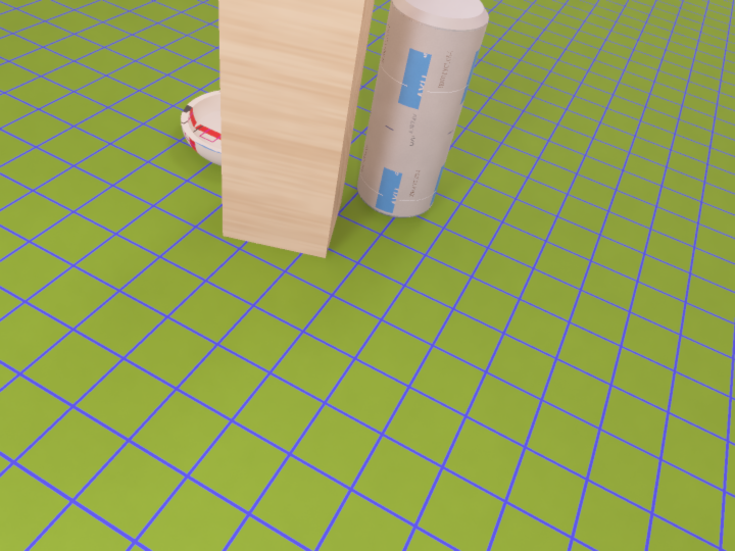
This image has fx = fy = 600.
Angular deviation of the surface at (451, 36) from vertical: 0 degrees
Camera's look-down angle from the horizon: 45 degrees
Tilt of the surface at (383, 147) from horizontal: 90 degrees
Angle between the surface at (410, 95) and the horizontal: 90 degrees
